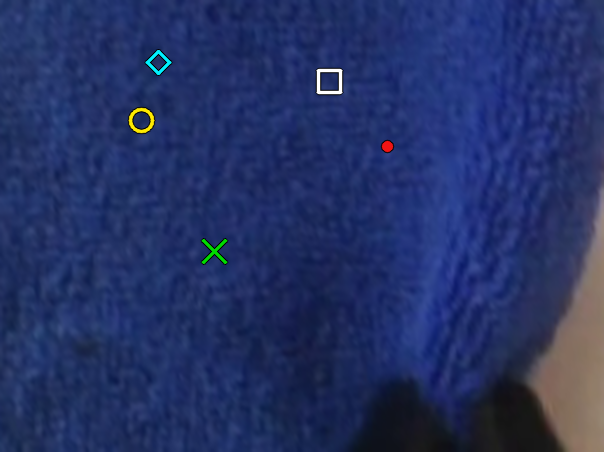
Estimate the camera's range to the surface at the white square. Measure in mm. 123
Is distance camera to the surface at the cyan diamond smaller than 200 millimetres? Yes.
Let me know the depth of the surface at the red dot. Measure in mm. 122
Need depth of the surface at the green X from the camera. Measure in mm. 126
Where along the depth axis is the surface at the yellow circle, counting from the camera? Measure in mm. 127
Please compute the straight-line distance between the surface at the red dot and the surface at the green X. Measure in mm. 22
